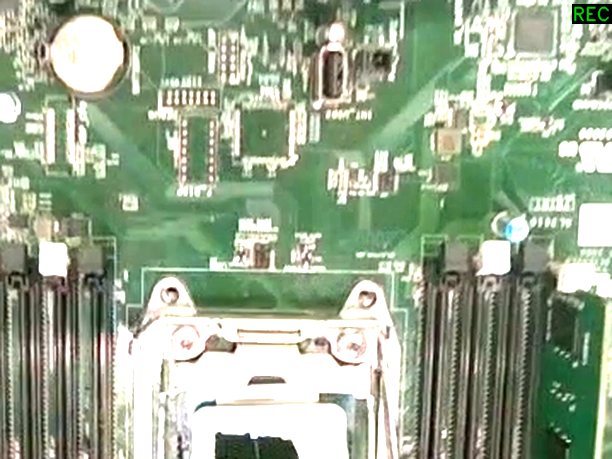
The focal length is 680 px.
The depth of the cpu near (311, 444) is 0.194 m.
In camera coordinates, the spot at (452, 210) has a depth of 0.200 m.
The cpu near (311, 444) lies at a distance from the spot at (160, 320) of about 0.055 m.
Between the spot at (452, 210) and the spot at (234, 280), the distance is 0.066 m.
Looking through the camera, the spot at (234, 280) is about 0.195 m away.
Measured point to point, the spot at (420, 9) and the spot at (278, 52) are 0.041 m apart.
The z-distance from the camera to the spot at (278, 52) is 0.188 m.
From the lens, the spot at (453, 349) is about 0.204 m away.
